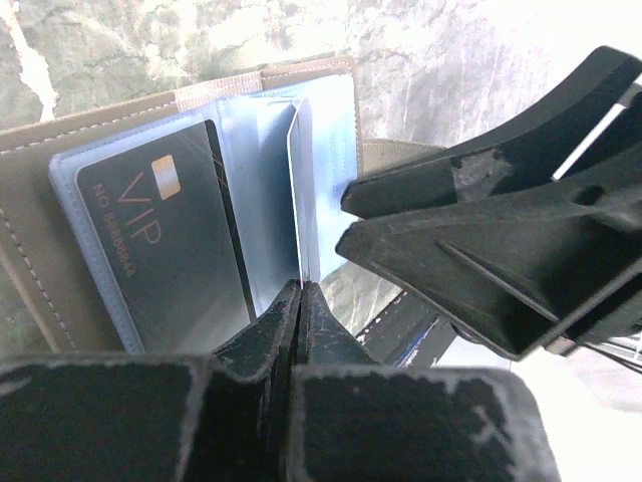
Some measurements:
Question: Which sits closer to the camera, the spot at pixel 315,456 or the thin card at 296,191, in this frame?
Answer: The spot at pixel 315,456

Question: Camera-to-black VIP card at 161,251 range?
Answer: 0.11 m

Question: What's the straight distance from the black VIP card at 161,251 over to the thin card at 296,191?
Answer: 0.05 m

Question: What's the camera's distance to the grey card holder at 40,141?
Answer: 0.10 m

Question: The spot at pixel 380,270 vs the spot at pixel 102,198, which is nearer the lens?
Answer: The spot at pixel 102,198

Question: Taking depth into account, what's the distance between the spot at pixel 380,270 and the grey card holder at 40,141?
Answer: 0.11 m

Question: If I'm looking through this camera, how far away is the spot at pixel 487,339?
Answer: 0.15 m

